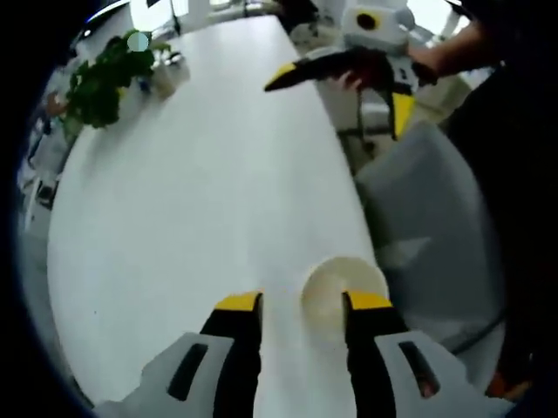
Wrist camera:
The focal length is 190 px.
pixel x=375, y=298 distance from lens: 88 millimeters.
pixel x=261, y=148 depth value: 307 millimeters.
pixel x=240, y=185/pixel x=211, y=274 closer to camera: Pixel x=211, y=274.
